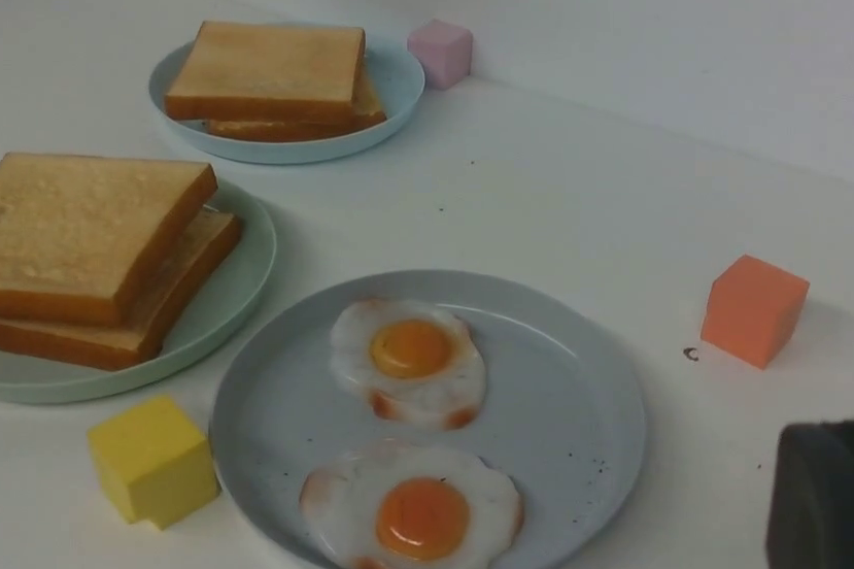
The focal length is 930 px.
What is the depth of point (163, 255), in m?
0.460
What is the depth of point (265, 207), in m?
0.561
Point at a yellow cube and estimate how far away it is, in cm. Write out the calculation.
Position in the image: (147, 444)
Endpoints: (128, 410), (181, 517)
Span in the image = sqrt((181 - 128)**2 + (517 - 410)**2) = 119 px
Physical span ~ 4.8 cm
Distance from the camera = focal length * physical span / span in the image = 930 * 4.8 / 119 = 37.5 cm
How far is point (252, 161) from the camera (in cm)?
59.5
